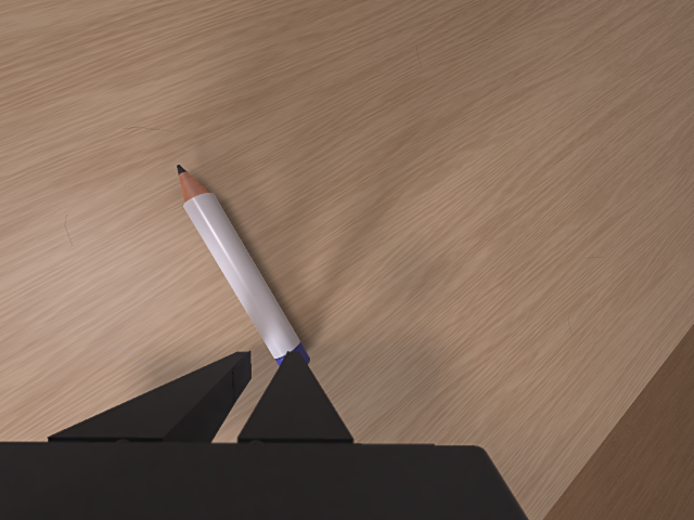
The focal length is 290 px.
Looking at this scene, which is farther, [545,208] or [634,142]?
[634,142]

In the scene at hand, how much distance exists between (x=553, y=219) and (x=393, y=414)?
0.643 ft

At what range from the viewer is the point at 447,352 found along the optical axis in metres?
0.200

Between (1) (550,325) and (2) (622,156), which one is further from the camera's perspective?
(2) (622,156)

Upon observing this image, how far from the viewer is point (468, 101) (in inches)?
8.56

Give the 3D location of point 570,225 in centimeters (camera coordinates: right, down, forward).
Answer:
(18.4, -2.8, 24.0)

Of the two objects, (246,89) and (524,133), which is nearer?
(246,89)

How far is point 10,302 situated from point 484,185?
0.280m

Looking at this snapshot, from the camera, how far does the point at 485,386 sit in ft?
0.680

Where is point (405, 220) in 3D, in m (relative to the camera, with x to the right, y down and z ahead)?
(0.039, -0.027, 0.196)

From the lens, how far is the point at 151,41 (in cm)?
15.8

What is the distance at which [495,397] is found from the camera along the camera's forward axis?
20.9 cm

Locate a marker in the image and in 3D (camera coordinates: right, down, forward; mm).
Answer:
[239,269], at (-55, 5, 149)

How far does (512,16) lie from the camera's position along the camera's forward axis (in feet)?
0.770

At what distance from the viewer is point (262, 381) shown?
6.48 inches

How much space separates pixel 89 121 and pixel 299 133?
106mm

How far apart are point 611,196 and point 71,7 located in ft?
1.293

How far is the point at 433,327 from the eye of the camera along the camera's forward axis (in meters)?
0.198
